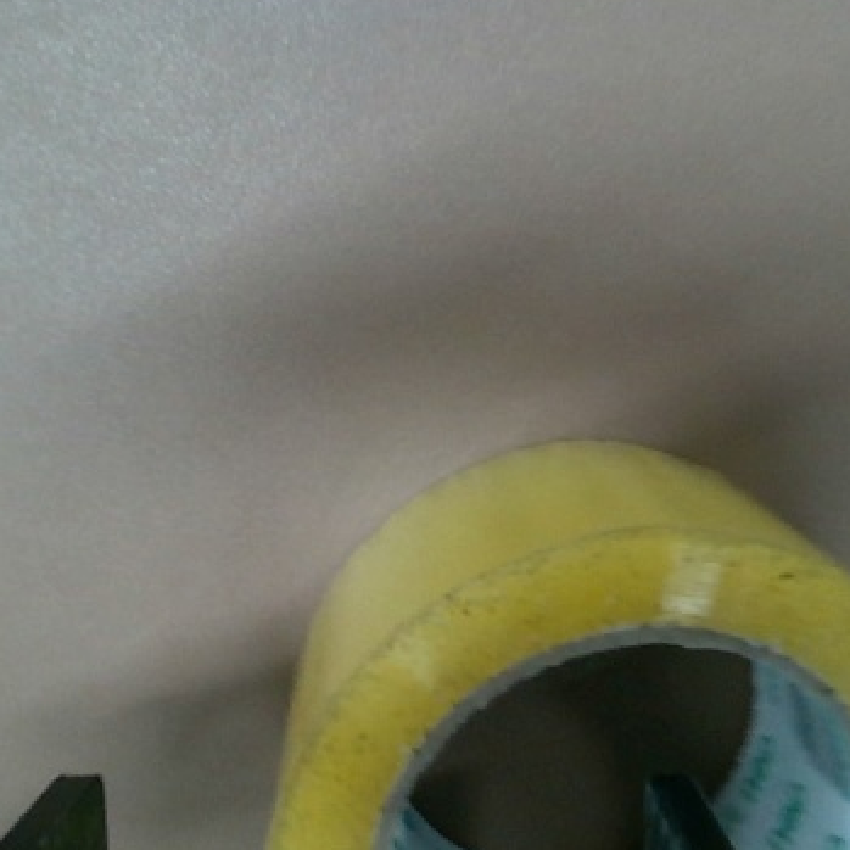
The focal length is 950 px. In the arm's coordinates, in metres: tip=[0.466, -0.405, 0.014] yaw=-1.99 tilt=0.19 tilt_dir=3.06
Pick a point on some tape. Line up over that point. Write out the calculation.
Tape: pixel (624, 627)
Going straight down, the gripper lands at: (376, 798)
Gap right in the picture ≈ 0.034 m
Gap up in the picture ≈ 0.046 m
Picture right, in the arm's axes = (cos(yaw), sin(yaw)) = (cos(-1.99), sin(-1.99)) = (-0.407, -0.913)
Picture up, in the arm's axes = (-sin(yaw), cos(yaw)) = (0.913, -0.407)
Move = gap right × picture right + gap up × picture up = 0.034 × (-0.407, -0.913) + 0.046 × (0.913, -0.407) = (0.028, -0.050) m
Goal = tip + move = (0.466, -0.405) + (0.028, -0.050) = (0.494, -0.455) m
Distance to move = √(0.028² + (-0.050)²) = 0.057 m
Already lined up (within 0.02 m)? 0.057 ≥ 0.02, so no
